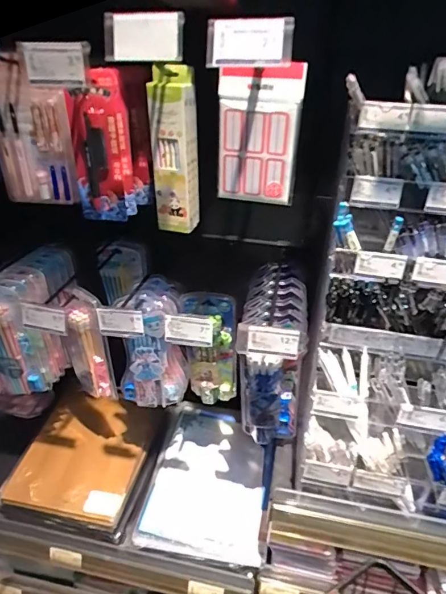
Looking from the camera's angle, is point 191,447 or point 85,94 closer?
point 85,94

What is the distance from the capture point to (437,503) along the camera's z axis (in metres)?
0.633

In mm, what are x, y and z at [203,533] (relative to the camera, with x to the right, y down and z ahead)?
(-37, 442, 829)

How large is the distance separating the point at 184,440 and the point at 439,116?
789 mm

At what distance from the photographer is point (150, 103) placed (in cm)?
56.5

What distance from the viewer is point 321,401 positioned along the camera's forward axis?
2.133ft

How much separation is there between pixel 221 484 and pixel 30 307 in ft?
1.762

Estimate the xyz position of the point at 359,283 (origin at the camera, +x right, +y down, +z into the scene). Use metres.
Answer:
(0.196, -0.019, 0.641)

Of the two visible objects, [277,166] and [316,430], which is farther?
[316,430]

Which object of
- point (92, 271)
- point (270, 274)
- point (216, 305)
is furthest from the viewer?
point (92, 271)

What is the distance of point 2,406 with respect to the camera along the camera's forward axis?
1.190m

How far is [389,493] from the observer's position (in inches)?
25.24

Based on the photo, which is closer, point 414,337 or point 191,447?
point 414,337

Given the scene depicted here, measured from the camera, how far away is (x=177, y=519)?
848 mm

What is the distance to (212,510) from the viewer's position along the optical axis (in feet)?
2.839

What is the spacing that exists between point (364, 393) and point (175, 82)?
49.9 cm

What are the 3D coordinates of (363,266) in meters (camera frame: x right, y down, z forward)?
(0.202, -0.044, 0.641)

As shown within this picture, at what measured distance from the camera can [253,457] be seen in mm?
977

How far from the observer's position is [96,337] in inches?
30.45

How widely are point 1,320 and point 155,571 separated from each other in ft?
1.830

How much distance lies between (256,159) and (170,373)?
413 millimetres

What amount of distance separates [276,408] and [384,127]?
0.456 meters

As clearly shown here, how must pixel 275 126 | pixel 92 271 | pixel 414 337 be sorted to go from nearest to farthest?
pixel 275 126 → pixel 414 337 → pixel 92 271
